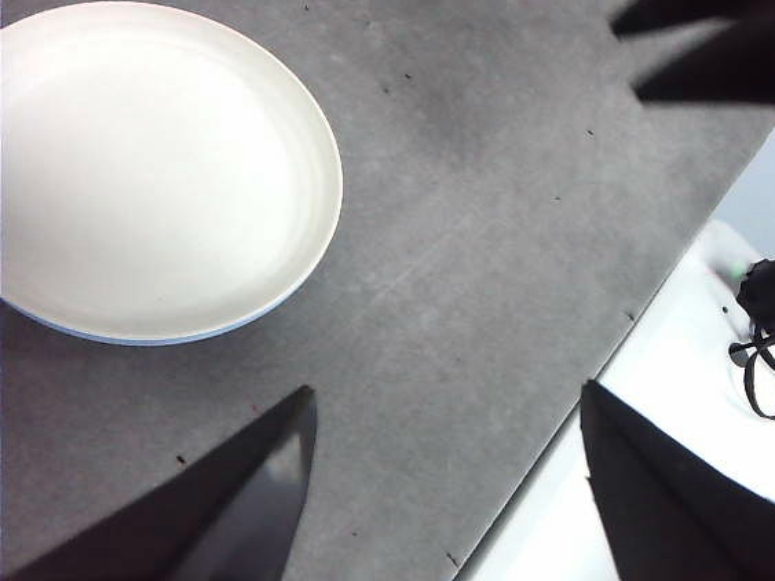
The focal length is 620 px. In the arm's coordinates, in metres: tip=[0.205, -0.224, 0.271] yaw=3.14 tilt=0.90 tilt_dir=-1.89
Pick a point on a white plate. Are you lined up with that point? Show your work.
White plate: pixel (172, 175)
Where the gripper would land if lowered vertically: (285, 515)
Offset right in the picture ≈ -0.082 m
Offset up in the picture ≈ 0.159 m
Picture right, in the arm's axes = (cos(yaw), sin(yaw)) = (cos(3.14), sin(3.14)) = (-1.000, 0.002)
Picture up, in the arm's axes = (-sin(yaw), cos(yaw)) = (-0.002, -1.000)
Move = offset right × picture right + offset up × picture up = -0.082 × (-1.000, 0.002) + 0.159 × (-0.002, -1.000) = (0.082, -0.159) m
Goal = tip + move = (0.205, -0.224) + (0.082, -0.159) = (0.287, -0.383) m
Distance to move = √(0.082² + (-0.159)²) = 0.179 m
Lined up (within 0.02 m)? 0.179 ≥ 0.02, so no
